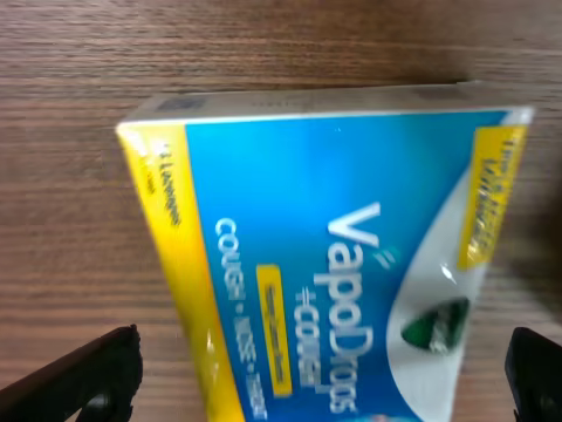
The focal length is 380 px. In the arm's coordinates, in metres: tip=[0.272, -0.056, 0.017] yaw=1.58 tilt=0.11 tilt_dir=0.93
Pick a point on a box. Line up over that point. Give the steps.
Box: pixel (323, 194)
Going straight down, the gripper lands at: (321, 337)
Offset right in the picture: about 0.000 m
Offset up in the picture: about 0.041 m
Picture right, in the arm's axes = (cos(yaw), sin(yaw)) = (cos(1.58), sin(1.58)) = (-0.009, 1.000)
Picture up, in the arm's axes = (-sin(yaw), cos(yaw)) = (-1.000, -0.009)
Move = offset right * picture right + offset up * picture up = 0.000 * (-0.009, 1.000) + 0.041 * (-1.000, -0.009) = (-0.041, 0.000) m
Target = tip + move = (0.272, -0.056) + (-0.041, 0.000) = (0.231, -0.056) m
Distance to move = sqrt((-0.041)^2 + 0.000^2) = 0.041 m
Lined up to begin with (within 0.02 m)? 0.041 >= 0.02, so no
